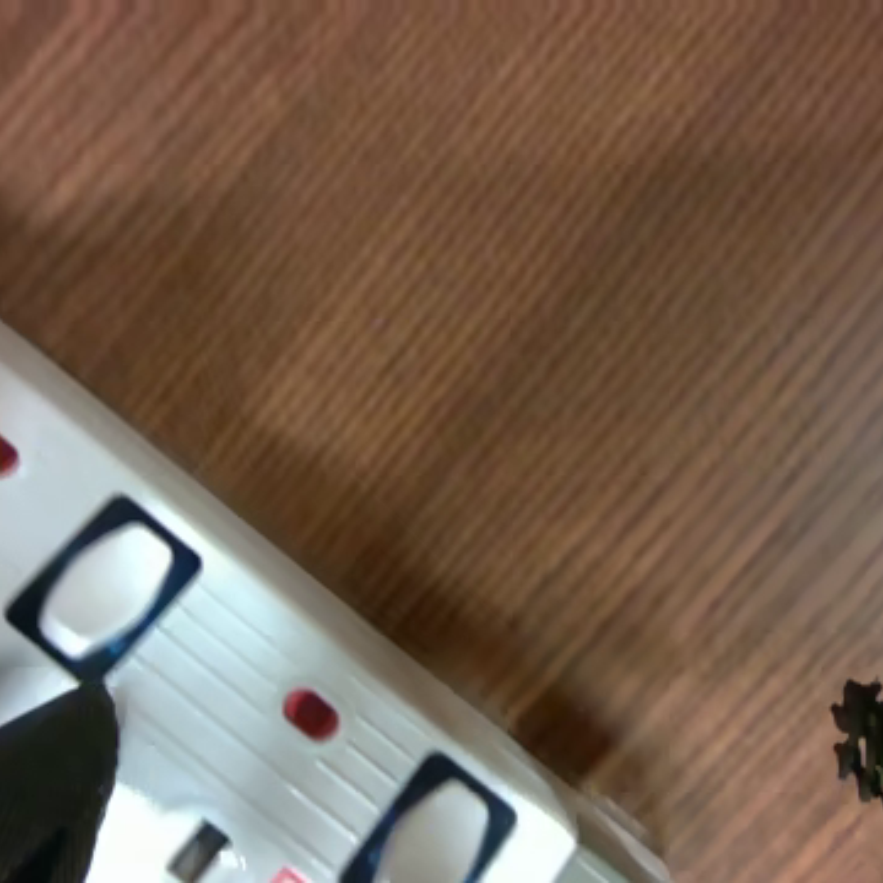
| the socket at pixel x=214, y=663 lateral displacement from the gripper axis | 3.7 centimetres to the left. |
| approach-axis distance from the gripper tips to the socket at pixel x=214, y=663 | 1.0 centimetres. |
